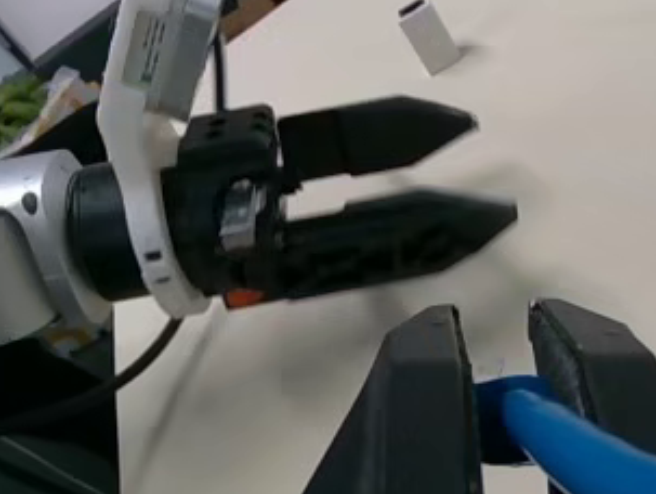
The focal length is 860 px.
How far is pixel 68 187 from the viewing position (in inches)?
11.20

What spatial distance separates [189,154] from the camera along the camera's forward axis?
26.9cm

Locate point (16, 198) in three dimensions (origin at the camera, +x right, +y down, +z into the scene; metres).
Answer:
(-0.096, -0.015, 0.273)

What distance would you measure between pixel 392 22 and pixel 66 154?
0.953ft

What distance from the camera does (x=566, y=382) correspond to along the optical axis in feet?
0.254

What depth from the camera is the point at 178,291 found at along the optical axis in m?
0.273

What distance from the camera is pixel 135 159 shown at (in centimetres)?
24.7

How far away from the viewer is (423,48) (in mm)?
440

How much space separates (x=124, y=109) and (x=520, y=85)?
20.5 cm

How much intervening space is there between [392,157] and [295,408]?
0.315 feet

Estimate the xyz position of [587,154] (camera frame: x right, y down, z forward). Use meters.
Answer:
(0.099, -0.035, 0.316)

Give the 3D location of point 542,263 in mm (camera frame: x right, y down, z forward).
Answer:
(73, 6, 285)

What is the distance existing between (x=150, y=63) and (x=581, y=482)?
0.201 m

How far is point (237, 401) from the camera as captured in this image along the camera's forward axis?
33.0 cm

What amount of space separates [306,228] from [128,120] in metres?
0.061

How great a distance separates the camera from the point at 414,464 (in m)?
0.066

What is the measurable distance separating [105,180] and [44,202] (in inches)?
0.78

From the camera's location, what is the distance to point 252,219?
0.856ft
